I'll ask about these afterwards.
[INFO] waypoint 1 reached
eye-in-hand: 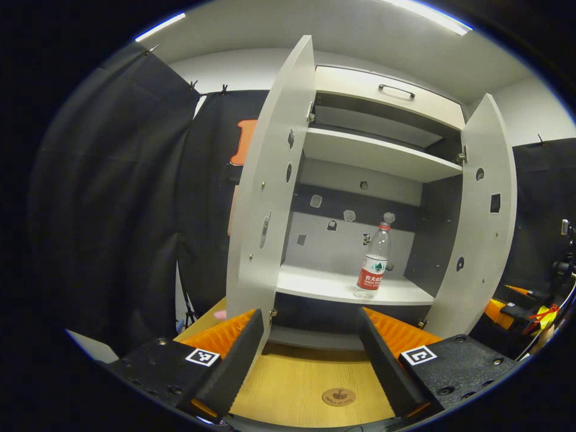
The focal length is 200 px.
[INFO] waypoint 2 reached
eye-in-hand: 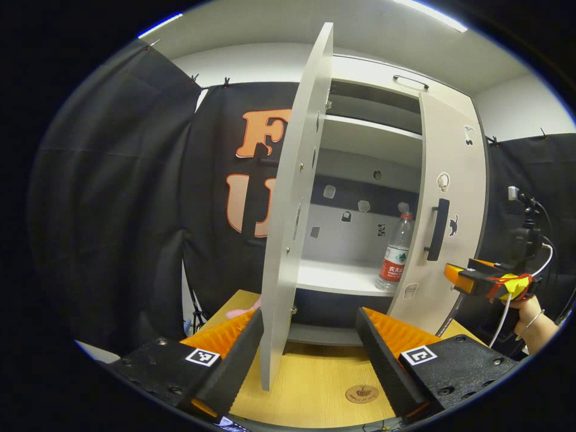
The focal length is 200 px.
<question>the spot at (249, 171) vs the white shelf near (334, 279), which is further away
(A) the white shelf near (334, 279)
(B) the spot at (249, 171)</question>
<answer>(B) the spot at (249, 171)</answer>
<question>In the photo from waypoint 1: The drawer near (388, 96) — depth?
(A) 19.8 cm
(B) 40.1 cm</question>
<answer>(B) 40.1 cm</answer>
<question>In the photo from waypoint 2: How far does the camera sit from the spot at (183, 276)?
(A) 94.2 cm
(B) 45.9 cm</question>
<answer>(A) 94.2 cm</answer>
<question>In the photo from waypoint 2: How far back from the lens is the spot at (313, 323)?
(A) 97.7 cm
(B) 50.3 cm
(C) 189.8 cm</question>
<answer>(B) 50.3 cm</answer>
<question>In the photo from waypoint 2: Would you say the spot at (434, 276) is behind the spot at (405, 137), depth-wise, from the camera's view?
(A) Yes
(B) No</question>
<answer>(B) No</answer>
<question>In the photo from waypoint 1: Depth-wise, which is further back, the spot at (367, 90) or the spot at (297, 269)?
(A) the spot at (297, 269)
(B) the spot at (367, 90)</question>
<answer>(A) the spot at (297, 269)</answer>
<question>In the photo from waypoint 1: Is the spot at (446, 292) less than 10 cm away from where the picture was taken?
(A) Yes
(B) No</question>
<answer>(B) No</answer>
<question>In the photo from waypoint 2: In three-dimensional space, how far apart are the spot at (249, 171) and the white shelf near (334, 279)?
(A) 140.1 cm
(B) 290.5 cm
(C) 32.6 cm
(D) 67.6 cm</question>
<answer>(D) 67.6 cm</answer>
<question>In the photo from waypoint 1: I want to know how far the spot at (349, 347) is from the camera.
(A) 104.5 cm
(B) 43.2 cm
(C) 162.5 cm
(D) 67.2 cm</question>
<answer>(B) 43.2 cm</answer>
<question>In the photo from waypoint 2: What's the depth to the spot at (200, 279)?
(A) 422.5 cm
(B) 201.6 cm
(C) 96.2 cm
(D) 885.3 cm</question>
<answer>(C) 96.2 cm</answer>
